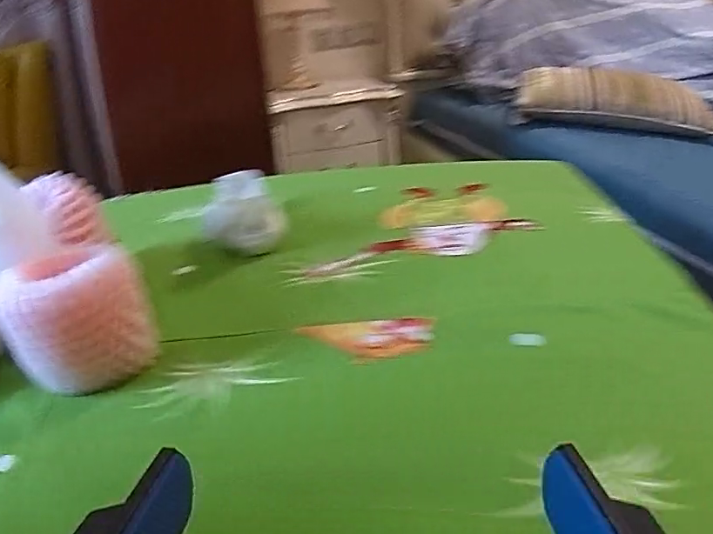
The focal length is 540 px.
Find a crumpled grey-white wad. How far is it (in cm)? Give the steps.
Pixel: (245, 215)
Edges: (245, 170), (245, 256)
Size in pixels = 256 - 170 = 86 px
Real size ≈ 6.0 cm
Depth = focal length · real size / size in pixels = 540 · 6.0 / 86 = 37.7 cm
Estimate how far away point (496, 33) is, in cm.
147.5
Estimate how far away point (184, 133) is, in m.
0.792
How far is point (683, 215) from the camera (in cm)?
77.2
